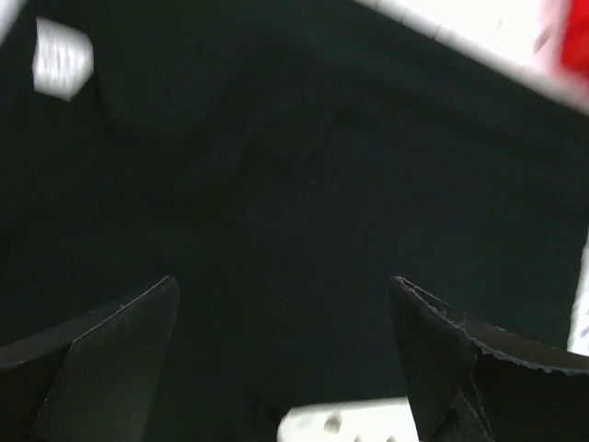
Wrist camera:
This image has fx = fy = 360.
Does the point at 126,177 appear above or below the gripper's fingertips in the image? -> above
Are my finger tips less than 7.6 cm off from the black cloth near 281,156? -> no
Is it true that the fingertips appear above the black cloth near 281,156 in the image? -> no
